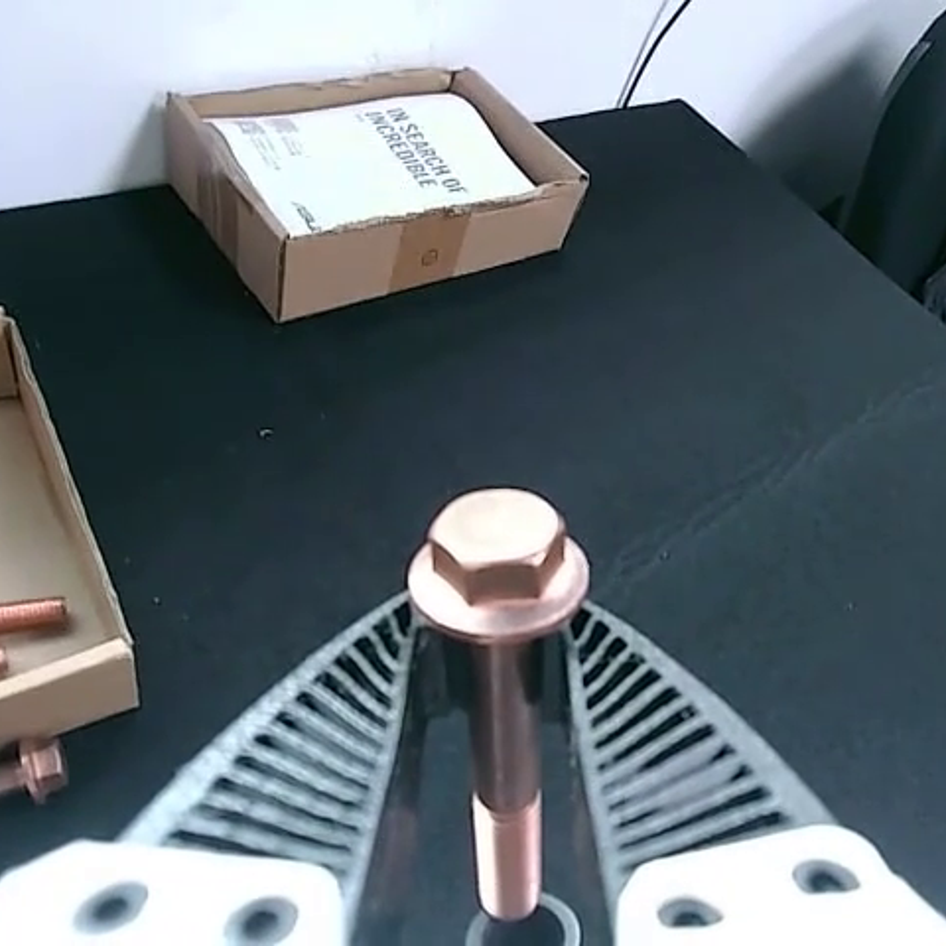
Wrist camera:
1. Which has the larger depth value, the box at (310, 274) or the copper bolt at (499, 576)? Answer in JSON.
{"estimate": "box"}
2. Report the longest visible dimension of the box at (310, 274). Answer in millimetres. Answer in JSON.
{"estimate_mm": 187}
